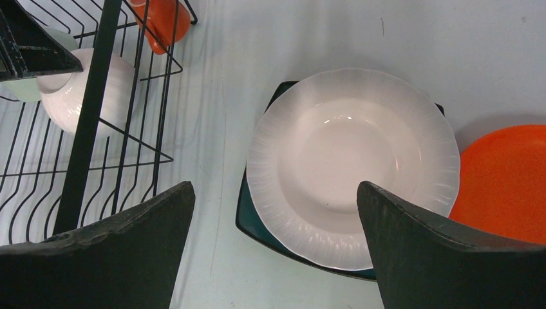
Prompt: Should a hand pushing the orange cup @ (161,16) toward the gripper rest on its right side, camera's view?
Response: no

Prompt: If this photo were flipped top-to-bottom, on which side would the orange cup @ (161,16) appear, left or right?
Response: left

